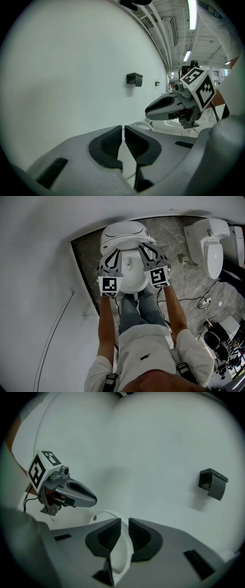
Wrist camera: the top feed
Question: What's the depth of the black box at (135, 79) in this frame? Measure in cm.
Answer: 53.5 cm

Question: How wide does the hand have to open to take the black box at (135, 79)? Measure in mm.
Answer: 109 mm

